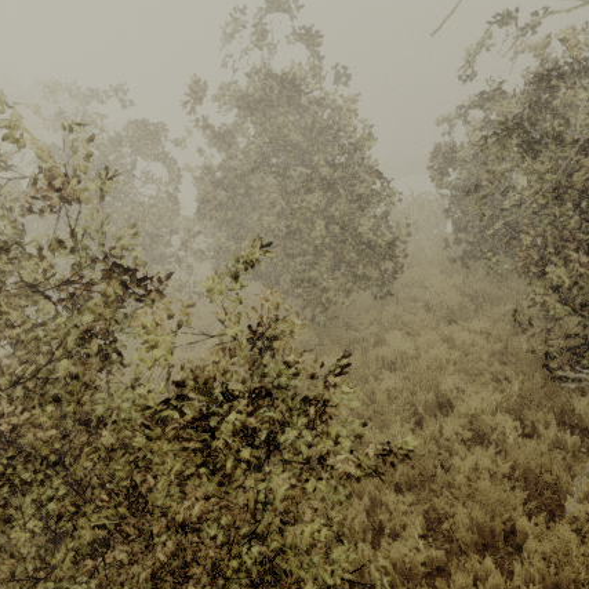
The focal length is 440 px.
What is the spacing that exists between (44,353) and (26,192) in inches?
83.5

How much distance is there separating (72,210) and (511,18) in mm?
10365

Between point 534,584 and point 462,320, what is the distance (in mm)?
6073

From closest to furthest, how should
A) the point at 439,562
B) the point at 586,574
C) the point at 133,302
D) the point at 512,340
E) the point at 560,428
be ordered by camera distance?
the point at 586,574 < the point at 439,562 < the point at 560,428 < the point at 512,340 < the point at 133,302

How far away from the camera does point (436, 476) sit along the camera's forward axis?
5.68 m

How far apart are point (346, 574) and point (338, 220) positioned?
5.91 m

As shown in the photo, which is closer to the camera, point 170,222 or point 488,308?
point 488,308

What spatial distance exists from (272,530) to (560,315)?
15.4 feet

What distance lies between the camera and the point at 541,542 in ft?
14.3

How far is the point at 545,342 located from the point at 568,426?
43.2 inches

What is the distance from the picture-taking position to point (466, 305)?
9590mm

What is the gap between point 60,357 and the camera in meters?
2.53

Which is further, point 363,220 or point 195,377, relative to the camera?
point 363,220

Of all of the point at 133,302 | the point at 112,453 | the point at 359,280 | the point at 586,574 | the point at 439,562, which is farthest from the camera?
the point at 133,302

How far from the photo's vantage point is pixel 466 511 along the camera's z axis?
192 inches

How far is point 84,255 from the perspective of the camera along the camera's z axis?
346 cm

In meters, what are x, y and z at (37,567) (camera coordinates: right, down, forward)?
(-1.86, 1.96, 3.21)

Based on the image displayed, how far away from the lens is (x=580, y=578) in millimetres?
4092

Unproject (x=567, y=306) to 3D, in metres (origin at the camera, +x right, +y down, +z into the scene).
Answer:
(3.54, 0.12, 6.12)

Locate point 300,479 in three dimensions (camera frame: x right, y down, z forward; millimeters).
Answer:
(20, 1077, 2716)

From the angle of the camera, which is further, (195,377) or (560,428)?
(560,428)

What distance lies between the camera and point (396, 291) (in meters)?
11.7
